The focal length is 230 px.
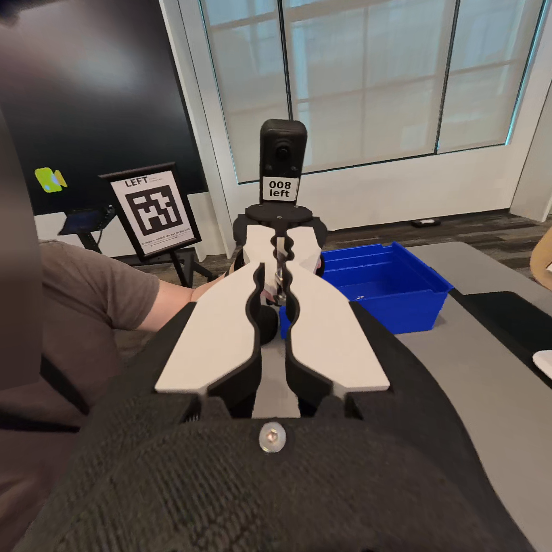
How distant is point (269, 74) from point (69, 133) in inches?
77.14

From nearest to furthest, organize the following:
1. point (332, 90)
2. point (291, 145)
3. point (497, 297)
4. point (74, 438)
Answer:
point (291, 145) → point (74, 438) → point (497, 297) → point (332, 90)

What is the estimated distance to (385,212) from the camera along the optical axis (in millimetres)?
2866

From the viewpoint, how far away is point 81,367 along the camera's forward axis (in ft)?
1.12

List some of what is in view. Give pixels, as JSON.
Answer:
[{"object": "bolt", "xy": [279, 277]}]

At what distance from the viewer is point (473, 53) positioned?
2.19 m

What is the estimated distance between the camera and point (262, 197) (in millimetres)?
267

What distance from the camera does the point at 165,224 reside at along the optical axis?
2.936 ft

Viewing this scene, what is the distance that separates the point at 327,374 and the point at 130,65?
5.391ft

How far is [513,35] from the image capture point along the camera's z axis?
2.12 meters

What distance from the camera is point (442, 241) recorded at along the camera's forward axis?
2379mm

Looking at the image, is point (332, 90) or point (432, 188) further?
point (432, 188)

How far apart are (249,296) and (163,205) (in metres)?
0.91

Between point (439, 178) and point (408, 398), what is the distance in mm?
3385

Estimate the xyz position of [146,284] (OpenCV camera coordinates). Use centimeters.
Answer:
(-23.0, 1.5, 41.2)

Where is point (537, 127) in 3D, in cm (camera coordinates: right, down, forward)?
(266.8, -151.8, 236.3)

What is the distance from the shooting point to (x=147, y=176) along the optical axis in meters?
0.81

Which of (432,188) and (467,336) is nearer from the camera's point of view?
(467,336)
